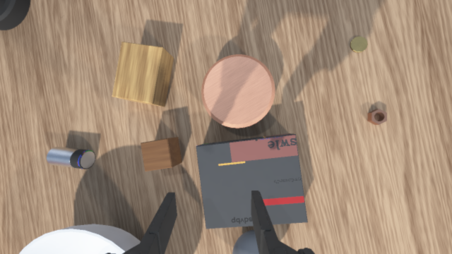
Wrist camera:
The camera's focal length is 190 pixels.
For alignment with the nut located at column 381, row 116, how should the TCP move across and up or down in its own frame?
a. left: 19.6cm, down: 6.0cm b. right: 19.6cm, down: 6.0cm c. right: 19.6cm, up: 6.0cm d. left: 19.6cm, up: 6.0cm

c

Check: the spot at pixel column 325, row 15 lies to the left of the end effector?
a. Yes b. No

b

How far is it from the fingertips to the block located at column 143, row 74?
a. 16.9cm b. 33.3cm c. 8.5cm

a

do i go right to grab the cube located at column 161, row 154?
a. Yes b. No

b

Ignoring left-right and up-down, how far ahead of the fingers along the tool axis is the can located at column 238, row 91?
a. 0.8cm b. 3.6cm c. 7.4cm d. 1.7cm

c

Distance of the coin located at column 359, row 44 from the gripper fingertips?
a. 24.7cm b. 16.4cm

a

What's the left/right, up/down, in/out move that gets the jaws onto the box located at column 248, row 173?
a. left: 3.7cm, up: 0.2cm, forward: 4.9cm b. right: 3.7cm, up: 0.2cm, forward: 4.9cm

b

